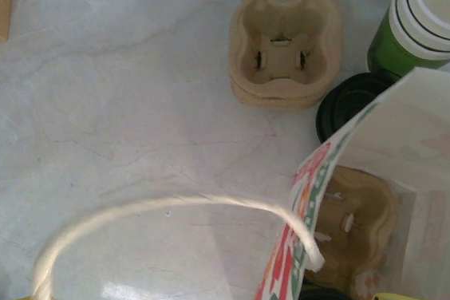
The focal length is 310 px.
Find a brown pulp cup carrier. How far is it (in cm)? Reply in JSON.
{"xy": [285, 41], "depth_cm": 33.4}
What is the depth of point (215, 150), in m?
0.385
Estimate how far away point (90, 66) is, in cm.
41.5
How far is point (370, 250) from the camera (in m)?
0.317
